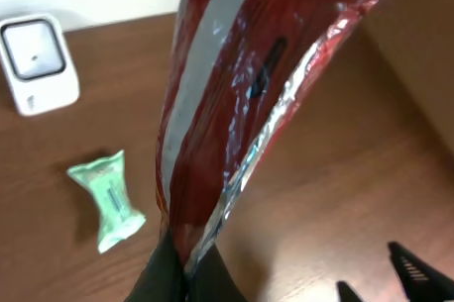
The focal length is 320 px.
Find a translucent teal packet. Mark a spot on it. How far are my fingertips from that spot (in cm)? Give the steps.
Where the fingertips would meet: at (186, 240), depth ≈ 9.5 cm
Translucent teal packet: at (99, 175), depth ≈ 44.9 cm
Forward = object depth - fingertip depth = 44.9 - 9.5 = 35.4 cm
Right of the fingertips ≈ -12.4 cm
Down from the fingertips ≈ 3.5 cm
Straight-line distance = √(forward² + right² + down²) = √(35.4² + (-12.4)² + 3.5²) = 37.7 cm
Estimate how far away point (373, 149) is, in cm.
69.7
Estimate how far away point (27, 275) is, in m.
0.42
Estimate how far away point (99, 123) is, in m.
0.53
